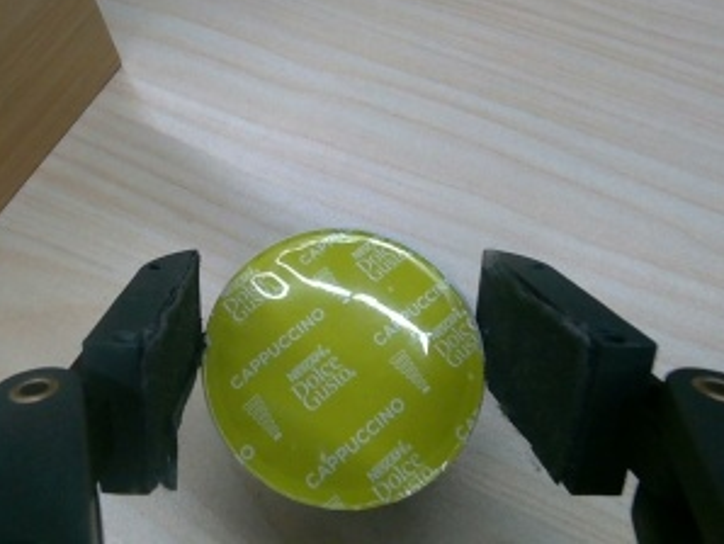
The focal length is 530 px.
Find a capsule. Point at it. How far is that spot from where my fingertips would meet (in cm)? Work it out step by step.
Where the fingertips would meet: at (334, 283), depth ~ 11.2 cm
Capsule: at (343, 365), depth ~ 8.4 cm
Forward = object depth - fingertip depth = 8.4 - 11.2 = -2.8 cm
Right of the fingertips ~ -0.1 cm
Down from the fingertips ~ 1.1 cm
Total distance = sqrt(forward**2 + right**2 + down**2) = sqrt((-2.8)**2 + (-0.1)**2 + 1.1**2) = 3.0 cm
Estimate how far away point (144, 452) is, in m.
0.066
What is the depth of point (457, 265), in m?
0.145
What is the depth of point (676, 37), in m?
0.179
